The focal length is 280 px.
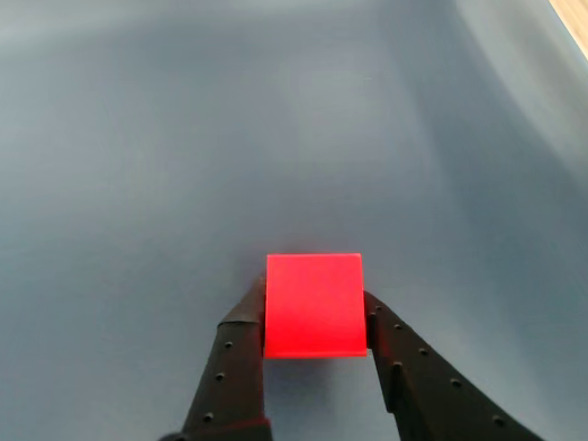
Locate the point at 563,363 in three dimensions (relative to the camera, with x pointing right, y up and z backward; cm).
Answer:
(15.5, -8.2, -15.4)

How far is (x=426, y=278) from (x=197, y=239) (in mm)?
130

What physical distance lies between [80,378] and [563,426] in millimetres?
252

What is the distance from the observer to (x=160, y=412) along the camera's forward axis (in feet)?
0.441

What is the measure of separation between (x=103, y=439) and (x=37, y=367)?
0.045 m

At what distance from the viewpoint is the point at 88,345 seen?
0.137m

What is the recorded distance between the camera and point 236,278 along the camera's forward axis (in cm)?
14.8

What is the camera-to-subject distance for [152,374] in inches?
5.39

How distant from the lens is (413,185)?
0.167m

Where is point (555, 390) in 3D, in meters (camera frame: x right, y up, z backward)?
(0.147, -0.096, -0.150)

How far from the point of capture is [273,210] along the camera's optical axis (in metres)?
0.157

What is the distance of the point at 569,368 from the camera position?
0.503ft

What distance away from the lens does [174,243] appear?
5.87 inches
